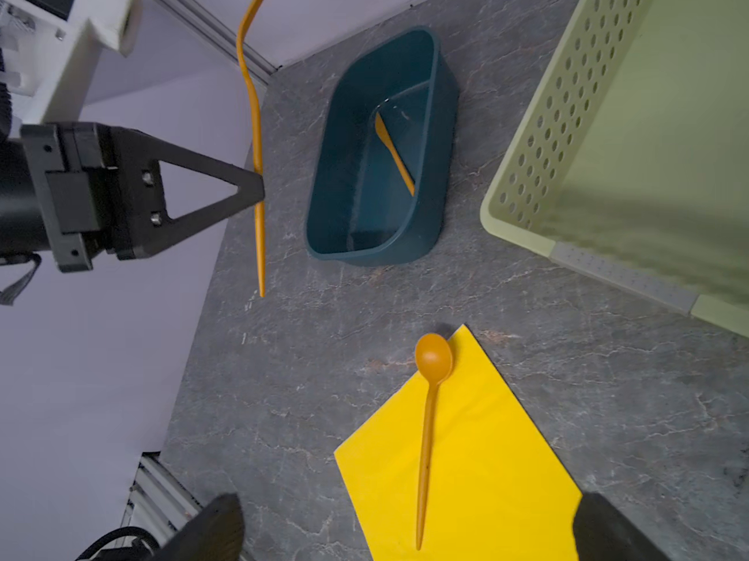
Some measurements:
How far is the dark teal bin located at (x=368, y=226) from the end effector fingertips?
Approx. 16.1 inches

Which way should the end effector shift to line up with the spoon located at (x=433, y=351), left or right?
Right

how far till the fingertips are even with the spoon located at (x=433, y=351)
Approx. 9.4 inches

